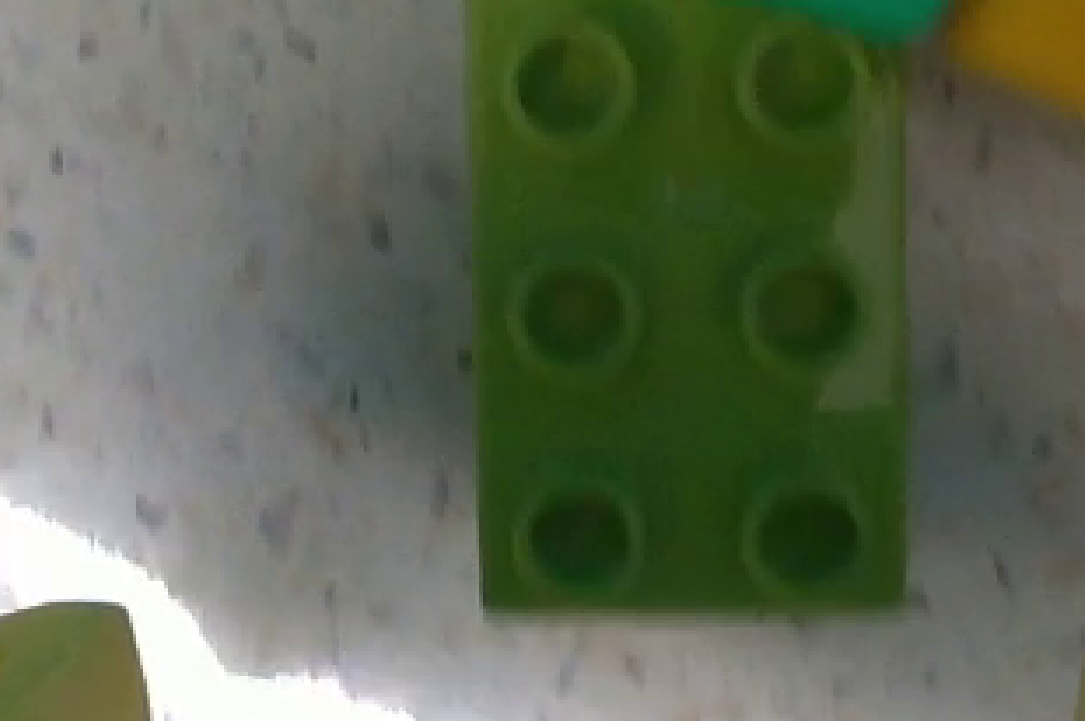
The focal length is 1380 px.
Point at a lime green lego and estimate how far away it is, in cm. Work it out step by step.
Position in the image: (691, 148)
Edges: (478, 257), (901, 251)
Size in pixels = √((901 − 478)² + (257 − 251)²) = 423 px
Actual size ≈ 3.0 cm
Distance from the camera = focal length × actual size ÷ size in pixels = 1380 × 3.0 ÷ 423 = 9.8 cm
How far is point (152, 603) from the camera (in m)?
0.122
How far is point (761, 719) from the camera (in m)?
0.120
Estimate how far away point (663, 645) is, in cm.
12.0
